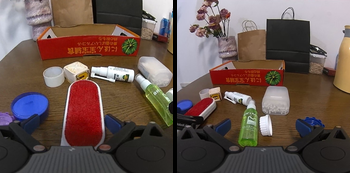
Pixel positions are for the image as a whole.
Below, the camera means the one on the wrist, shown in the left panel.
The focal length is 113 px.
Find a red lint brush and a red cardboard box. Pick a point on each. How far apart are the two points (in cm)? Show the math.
Red lint brush: pixel (84, 112), depth ≈ 14.8 cm
Red cardboard box: pixel (88, 48), depth ≈ 31.7 cm
Difference across the image ≈ 15.0 cm
Depth difference = 31.7 - 14.8 = 16.9 cm
Total distance = √(difference across the image² + depth difference²) = √(15.0² + 16.9²) = 22.6 cm
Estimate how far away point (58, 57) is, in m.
0.34
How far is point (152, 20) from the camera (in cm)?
41.3
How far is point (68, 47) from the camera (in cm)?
31.4
